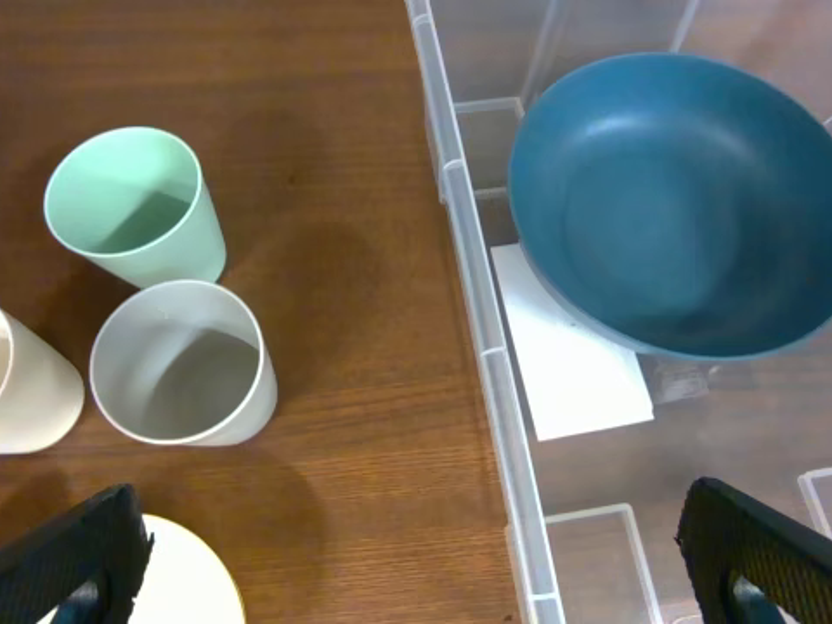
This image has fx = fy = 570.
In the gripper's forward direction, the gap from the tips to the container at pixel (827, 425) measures 7.8 in.
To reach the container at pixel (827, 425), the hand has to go right.
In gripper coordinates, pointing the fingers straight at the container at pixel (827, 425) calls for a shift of 9.6 in right and 5.2 in down.
